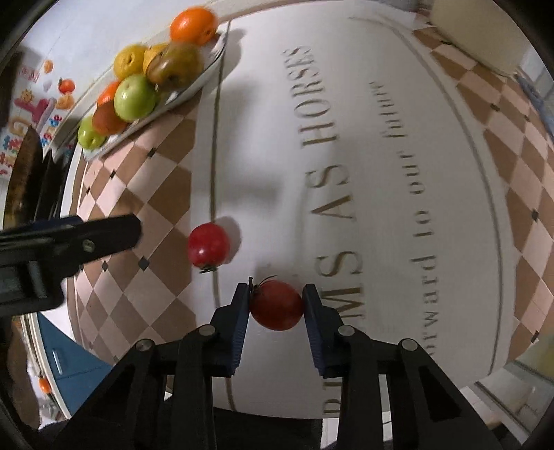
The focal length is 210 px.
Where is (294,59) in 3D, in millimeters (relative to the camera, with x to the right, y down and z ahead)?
(19, -183, 164)

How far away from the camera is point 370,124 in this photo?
137 millimetres

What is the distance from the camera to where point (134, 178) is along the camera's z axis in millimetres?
197

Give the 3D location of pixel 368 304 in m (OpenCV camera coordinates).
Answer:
(0.059, 0.044, 0.122)

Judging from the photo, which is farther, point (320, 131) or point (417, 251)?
point (320, 131)

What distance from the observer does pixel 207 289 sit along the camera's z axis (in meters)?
0.153

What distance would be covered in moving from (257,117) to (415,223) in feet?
0.489

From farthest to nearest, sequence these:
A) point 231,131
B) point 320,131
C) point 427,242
point 231,131 > point 320,131 > point 427,242

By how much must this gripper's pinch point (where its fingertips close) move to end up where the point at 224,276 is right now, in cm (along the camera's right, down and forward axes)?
(-3.8, -0.7, 2.1)

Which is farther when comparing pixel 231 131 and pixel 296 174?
pixel 231 131

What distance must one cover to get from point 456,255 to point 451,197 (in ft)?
0.138

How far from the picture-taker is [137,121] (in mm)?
189

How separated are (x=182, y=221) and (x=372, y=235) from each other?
147mm

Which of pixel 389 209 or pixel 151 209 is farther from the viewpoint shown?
pixel 151 209

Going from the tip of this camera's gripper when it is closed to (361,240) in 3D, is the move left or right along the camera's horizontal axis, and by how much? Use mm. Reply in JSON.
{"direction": "right", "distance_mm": 54}

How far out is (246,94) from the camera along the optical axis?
171 millimetres

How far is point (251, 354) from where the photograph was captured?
0.137 meters

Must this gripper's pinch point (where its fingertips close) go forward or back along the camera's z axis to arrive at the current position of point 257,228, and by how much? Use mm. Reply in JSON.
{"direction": "forward", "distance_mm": 20}

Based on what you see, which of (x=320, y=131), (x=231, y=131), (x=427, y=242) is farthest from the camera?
(x=231, y=131)

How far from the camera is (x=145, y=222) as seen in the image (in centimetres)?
18.1

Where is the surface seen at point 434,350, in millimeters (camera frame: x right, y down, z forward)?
(112, 81, 103)

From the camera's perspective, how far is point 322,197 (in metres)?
0.140

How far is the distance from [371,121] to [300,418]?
0.238m

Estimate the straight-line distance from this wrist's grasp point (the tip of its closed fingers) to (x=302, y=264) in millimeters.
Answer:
25

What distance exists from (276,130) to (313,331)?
0.145 metres

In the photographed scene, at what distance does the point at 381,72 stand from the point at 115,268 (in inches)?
13.48

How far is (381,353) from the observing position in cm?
6.4
